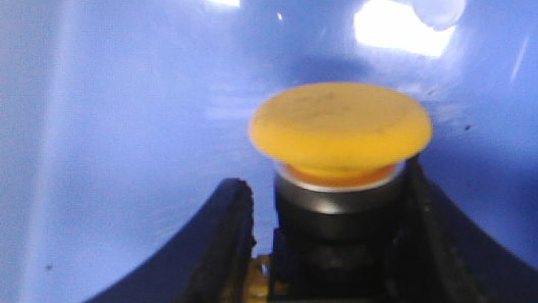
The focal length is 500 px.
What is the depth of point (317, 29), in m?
0.147
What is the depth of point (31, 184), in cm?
15.5
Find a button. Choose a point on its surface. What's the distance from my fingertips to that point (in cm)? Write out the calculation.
Where the fingertips would meet: at (324, 244), depth: about 11.6 cm
Button: at (339, 132), depth: about 10.2 cm
Ahead = object depth - fingertip depth = 10.2 - 11.6 = -1.4 cm
Right of the fingertips: about 0.3 cm
Down from the fingertips: about -2.7 cm
Total distance = sqrt(ahead^2 + right^2 + down^2) = sqrt((-1.4)^2 + 0.3^2 + (-2.7)^2) = 3.1 cm
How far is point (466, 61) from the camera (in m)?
0.148
